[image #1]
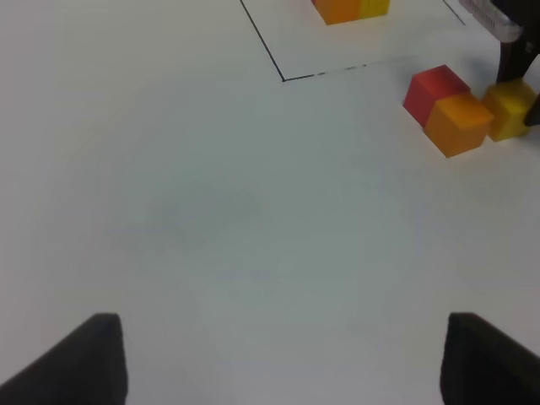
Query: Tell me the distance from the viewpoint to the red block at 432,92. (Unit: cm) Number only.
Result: 47.4
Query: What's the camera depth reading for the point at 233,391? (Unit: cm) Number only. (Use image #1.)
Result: 34.2
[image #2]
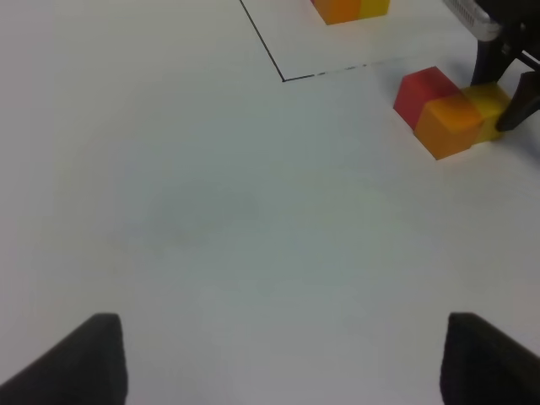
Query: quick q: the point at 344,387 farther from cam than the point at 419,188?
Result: Nope.
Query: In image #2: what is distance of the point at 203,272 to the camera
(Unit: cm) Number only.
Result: 39.5
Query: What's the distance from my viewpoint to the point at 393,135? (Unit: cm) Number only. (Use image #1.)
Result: 49.3
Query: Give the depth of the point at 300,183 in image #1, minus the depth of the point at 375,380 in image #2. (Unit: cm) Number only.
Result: 10.4
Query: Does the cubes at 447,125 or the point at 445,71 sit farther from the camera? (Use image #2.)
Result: point at 445,71
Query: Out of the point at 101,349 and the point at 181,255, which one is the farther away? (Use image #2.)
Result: point at 181,255
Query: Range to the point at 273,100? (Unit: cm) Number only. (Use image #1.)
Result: 51.8
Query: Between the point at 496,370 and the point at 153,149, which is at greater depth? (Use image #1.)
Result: point at 153,149
